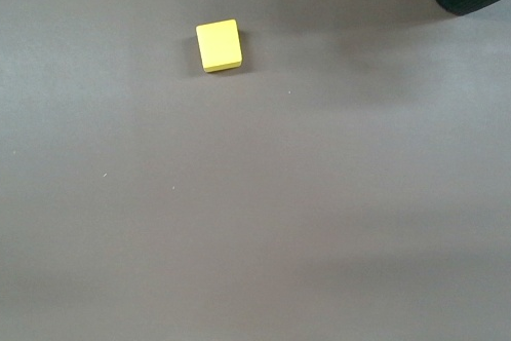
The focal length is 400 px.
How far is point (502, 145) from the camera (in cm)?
56.7
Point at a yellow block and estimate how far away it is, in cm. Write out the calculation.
Position in the image: (218, 37)
Edge pixels: (215, 23), (224, 68)
Size in pixels = sqrt((224 - 215)**2 + (68 - 23)**2) = 46 px
Physical size ~ 5.3 cm
Depth = focal length * physical size / size in pixels = 400 * 5.3 / 46 = 46.1 cm
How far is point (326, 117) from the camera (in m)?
0.555
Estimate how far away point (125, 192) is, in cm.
57.4
